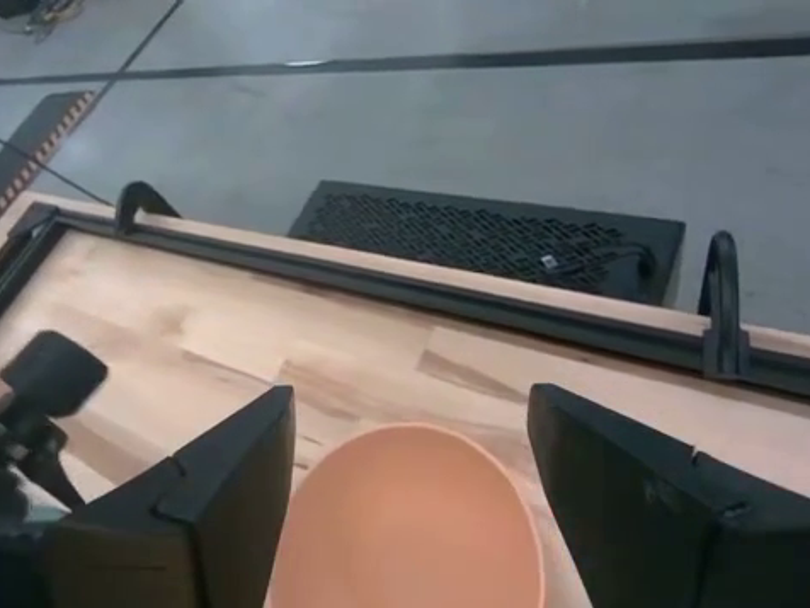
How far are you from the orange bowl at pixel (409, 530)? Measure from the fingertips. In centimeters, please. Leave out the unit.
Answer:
27.0
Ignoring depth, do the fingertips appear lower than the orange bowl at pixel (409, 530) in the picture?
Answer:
no
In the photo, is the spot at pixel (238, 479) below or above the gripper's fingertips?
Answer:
below
